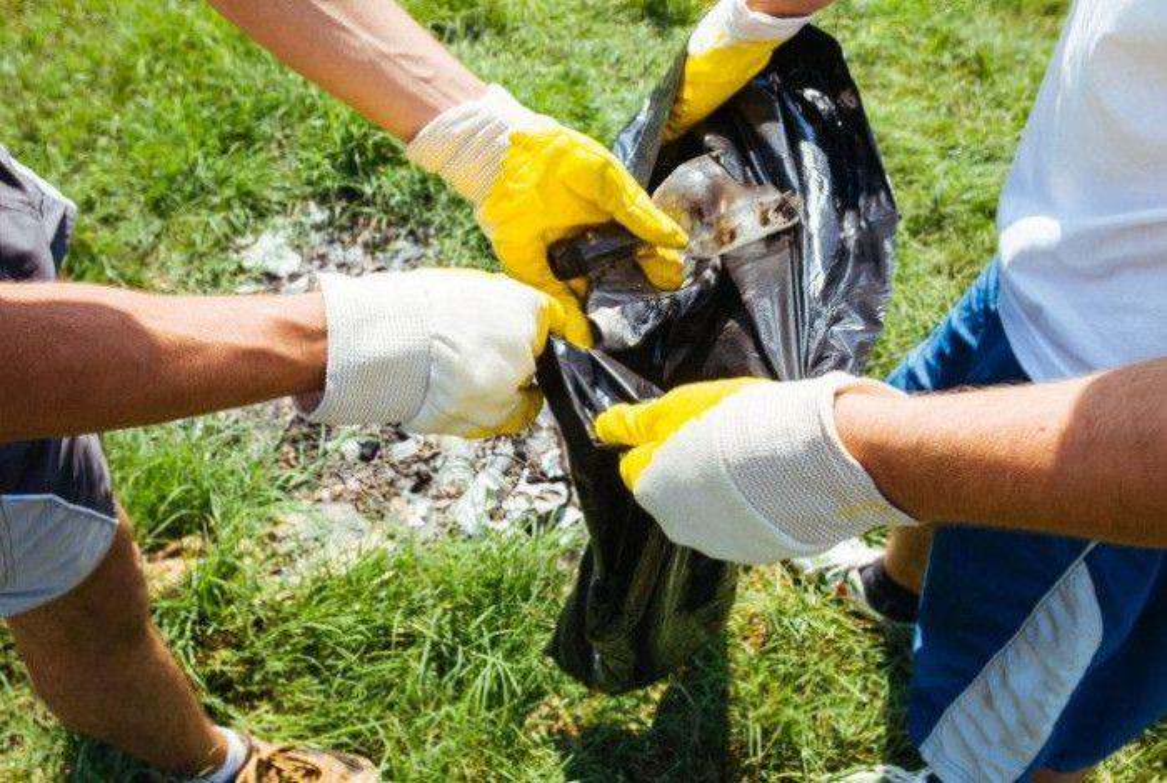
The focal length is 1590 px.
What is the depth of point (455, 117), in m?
1.248
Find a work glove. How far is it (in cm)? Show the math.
Location: (749, 467)
Endpoints: (599, 437), (912, 520)
Size in pixels = √((912 − 599)² + (520 − 437)²) = 324 px
Physical size ≈ 20.6 cm
Distance = focal length × physical size / size in pixels = 1590 × 20.6 / 324 = 101.1 cm
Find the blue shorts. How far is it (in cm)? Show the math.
Location: (1024, 613)
Endpoints: (964, 299), (1059, 768)
Size in pixels = √((1059 − 964)² + (768 − 299)²) = 479 px
Physical size ≈ 35.7 cm
Distance = focal length × physical size / size in pixels = 1590 × 35.7 / 479 = 118.5 cm
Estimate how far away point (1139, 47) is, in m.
1.006
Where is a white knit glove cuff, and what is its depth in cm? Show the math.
Location: (807, 453)
Endpoints: (747, 389), (854, 535)
Size in pixels = √((854 − 747)² + (535 − 389)²) = 181 px
Physical size ≈ 11.3 cm
Distance = focal length × physical size / size in pixels = 1590 × 11.3 / 181 = 99.3 cm
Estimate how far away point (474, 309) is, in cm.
107.6
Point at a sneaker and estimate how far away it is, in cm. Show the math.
Location: (862, 582)
Endpoints: (799, 558), (914, 615)
Size in pixels = √((914 − 799)² + (615 − 558)²) = 128 px
Physical size ≈ 12.2 cm
Distance = focal length × physical size / size in pixels = 1590 × 12.2 / 128 = 151.5 cm
